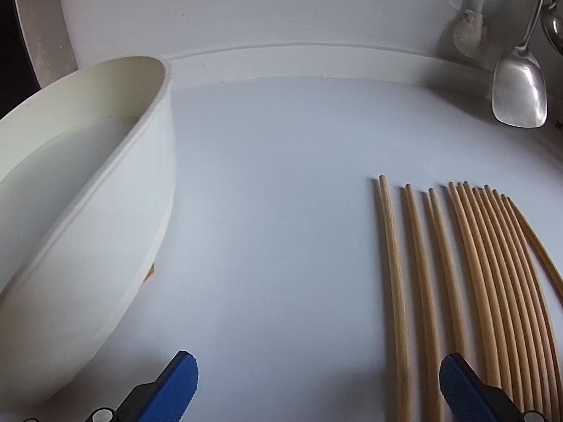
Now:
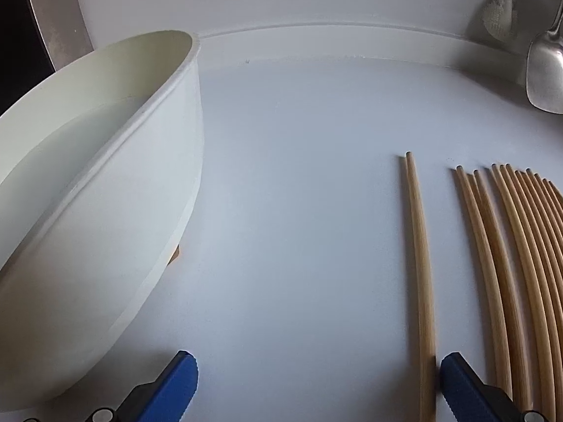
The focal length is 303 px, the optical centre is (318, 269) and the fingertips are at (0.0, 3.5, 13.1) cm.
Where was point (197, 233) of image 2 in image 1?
[173, 248]
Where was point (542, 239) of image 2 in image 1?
[494, 254]
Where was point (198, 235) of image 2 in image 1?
[174, 250]
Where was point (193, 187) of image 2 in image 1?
[167, 209]
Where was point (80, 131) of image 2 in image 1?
[65, 148]
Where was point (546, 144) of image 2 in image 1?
[510, 158]
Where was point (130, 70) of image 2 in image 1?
[109, 92]
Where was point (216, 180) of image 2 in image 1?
[189, 200]
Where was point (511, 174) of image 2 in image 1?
[468, 191]
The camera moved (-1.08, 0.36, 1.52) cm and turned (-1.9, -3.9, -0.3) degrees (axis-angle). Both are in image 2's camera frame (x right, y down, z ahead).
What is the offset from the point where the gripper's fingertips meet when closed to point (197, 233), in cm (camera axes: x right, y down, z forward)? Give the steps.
Same point in image 1: (173, 248)
Lens distortion: too large to triangulate
Depth by eye ≈ 14.9 cm
Right of the camera ≈ -6.3 cm
Down from the camera ≈ -1.9 cm
Offset = (right, down, depth) - fingertips = (-6.3, -1.9, 14.9) - (0.0, 3.5, 13.1) = (-6.3, -5.4, 1.8) cm
Between the fingers? no
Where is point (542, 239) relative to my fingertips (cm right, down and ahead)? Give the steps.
Same point in image 1: (494, 254)
Lens distortion: too large to triangulate
Depth by eye ≈ 14.2 cm
Right of the camera ≈ 13.2 cm
Down from the camera ≈ -1.8 cm
Offset = (right, down, depth) - fingertips = (13.2, -1.8, 14.2) - (0.0, 3.5, 13.1) = (13.2, -5.3, 1.1) cm
Between the fingers? no
